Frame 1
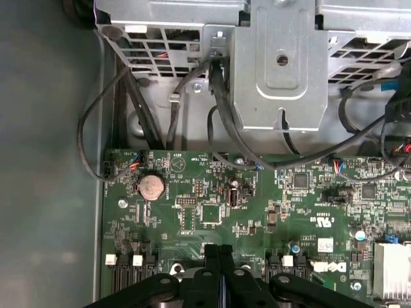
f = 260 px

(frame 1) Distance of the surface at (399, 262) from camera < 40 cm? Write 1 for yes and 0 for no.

1

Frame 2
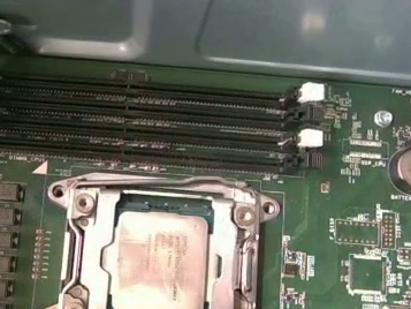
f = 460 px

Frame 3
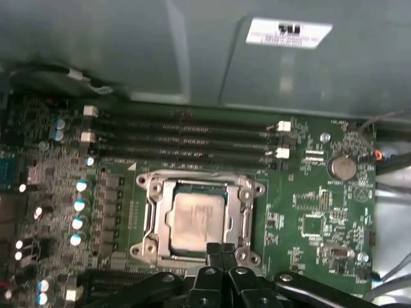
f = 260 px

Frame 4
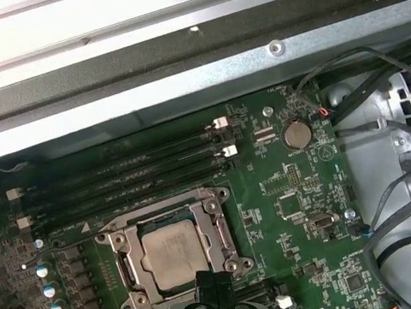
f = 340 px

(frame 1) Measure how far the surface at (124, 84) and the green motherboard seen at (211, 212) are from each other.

13.3 cm

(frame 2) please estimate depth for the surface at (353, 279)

20.8 cm

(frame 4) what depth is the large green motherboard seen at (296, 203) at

25.9 cm

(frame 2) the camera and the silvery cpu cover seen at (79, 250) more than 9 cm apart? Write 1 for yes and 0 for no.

1

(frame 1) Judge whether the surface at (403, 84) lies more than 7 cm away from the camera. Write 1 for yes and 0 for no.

1

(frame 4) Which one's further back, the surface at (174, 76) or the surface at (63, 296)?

the surface at (63, 296)

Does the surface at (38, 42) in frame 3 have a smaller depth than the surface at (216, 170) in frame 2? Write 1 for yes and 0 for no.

1

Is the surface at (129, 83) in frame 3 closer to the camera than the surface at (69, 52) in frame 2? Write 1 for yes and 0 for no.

1

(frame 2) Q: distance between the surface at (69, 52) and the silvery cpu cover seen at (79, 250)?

9.1 cm

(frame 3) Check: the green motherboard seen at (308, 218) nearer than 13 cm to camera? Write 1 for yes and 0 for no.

0

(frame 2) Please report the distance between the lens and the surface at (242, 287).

19.3 cm

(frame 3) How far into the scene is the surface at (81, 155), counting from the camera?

20.3 cm

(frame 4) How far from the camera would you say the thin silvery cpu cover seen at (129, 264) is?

23.7 cm

